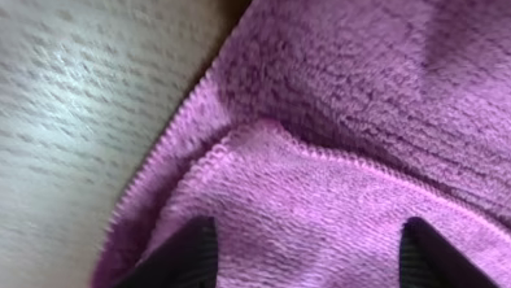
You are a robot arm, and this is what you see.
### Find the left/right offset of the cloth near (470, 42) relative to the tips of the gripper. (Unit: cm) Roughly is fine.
5 cm right

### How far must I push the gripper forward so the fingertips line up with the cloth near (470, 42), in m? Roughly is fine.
0.04 m

